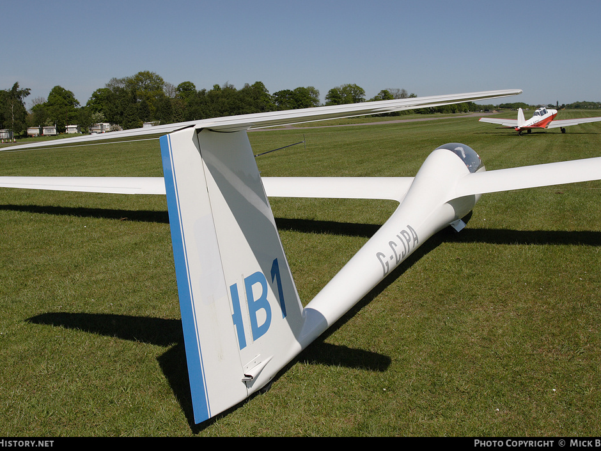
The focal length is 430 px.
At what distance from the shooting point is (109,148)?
34728 millimetres

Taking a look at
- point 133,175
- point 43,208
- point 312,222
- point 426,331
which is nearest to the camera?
point 426,331

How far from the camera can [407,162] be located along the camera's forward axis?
59.2 feet

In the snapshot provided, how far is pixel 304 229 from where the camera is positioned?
8.82 metres

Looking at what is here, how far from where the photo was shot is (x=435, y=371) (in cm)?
399

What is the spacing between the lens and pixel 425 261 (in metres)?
6.80

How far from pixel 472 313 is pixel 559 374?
129 cm

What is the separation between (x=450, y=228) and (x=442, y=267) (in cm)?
160

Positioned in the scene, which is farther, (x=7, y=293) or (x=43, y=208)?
(x=43, y=208)

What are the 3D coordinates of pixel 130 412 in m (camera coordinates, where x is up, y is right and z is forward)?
(-1.54, -1.39, 3.55)

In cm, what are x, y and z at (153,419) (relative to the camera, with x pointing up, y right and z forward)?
(-155, -117, 345)

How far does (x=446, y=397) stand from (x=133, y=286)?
4.45 meters

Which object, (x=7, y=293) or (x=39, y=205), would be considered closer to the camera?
(x=7, y=293)

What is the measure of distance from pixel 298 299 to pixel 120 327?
2.52m

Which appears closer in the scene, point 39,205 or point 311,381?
point 311,381

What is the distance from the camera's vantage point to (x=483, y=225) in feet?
28.1

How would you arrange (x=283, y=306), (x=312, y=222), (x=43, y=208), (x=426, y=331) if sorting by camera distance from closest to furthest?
1. (x=283, y=306)
2. (x=426, y=331)
3. (x=312, y=222)
4. (x=43, y=208)

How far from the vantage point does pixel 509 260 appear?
6661mm

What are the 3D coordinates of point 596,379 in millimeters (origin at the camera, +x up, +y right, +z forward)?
(-1370, 2637, 3796)

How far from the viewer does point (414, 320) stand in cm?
497

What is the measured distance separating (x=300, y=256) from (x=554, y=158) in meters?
15.2

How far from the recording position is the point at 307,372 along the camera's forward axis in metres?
3.98

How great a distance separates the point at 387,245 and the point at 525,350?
1774 millimetres
